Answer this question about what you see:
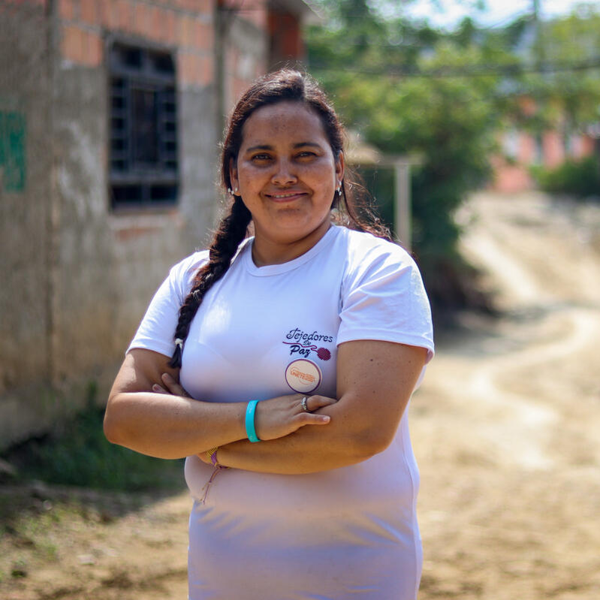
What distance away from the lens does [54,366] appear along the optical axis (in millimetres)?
5512

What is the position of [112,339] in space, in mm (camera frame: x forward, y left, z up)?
(6184, 1488, -309)

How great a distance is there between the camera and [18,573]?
359 centimetres

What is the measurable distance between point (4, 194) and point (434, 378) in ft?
20.8

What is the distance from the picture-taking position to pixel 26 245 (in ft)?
17.0

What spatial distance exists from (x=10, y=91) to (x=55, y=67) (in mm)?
503

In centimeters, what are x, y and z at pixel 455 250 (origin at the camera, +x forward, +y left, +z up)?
(1388, -277, 88)

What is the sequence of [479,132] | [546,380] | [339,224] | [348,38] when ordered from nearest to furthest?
[339,224]
[546,380]
[479,132]
[348,38]

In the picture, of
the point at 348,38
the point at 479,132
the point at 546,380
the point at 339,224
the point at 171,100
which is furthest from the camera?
the point at 348,38

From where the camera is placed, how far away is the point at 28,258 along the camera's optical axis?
5.20m

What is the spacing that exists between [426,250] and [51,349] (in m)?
8.88

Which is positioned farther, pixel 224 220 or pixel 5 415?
pixel 5 415

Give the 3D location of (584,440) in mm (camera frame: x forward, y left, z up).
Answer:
(7340, -2677, -1321)

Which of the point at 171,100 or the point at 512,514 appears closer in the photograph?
the point at 512,514

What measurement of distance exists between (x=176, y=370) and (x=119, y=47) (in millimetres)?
5026

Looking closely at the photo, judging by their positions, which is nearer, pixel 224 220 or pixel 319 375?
pixel 319 375

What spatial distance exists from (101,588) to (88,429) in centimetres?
217

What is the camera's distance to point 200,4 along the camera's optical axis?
7.19 m

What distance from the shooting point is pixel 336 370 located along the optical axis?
1.69 m

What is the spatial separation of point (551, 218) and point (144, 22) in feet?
51.7

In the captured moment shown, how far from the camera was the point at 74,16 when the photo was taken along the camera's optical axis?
5.61m

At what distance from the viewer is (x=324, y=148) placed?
1.87m

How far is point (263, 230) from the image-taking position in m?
1.91
